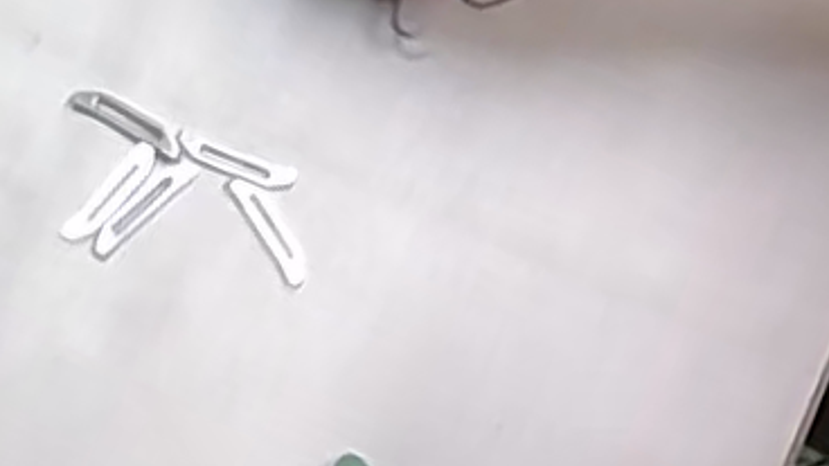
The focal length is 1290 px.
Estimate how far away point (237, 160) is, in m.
0.348
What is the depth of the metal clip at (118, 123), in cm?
35.2
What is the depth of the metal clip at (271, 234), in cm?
34.5
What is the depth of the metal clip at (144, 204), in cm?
34.6
